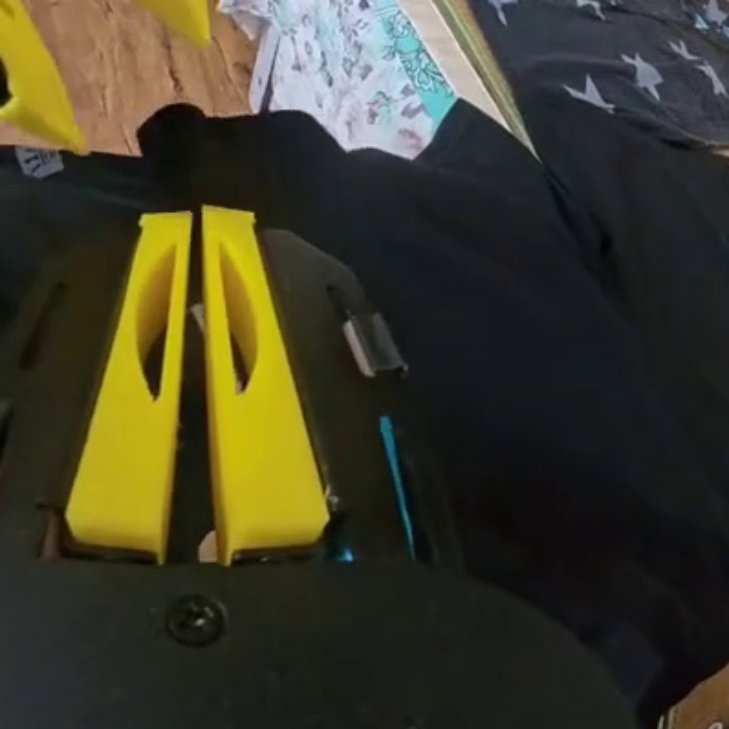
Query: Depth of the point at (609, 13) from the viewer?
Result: 60.8 cm.
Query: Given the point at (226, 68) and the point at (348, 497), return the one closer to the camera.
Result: The point at (348, 497).
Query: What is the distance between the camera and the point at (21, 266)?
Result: 16.7 cm.
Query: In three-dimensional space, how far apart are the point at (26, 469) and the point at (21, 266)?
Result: 14.9 cm.
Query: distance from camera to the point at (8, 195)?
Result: 17.6 cm.
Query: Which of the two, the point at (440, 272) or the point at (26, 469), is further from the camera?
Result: The point at (440, 272).
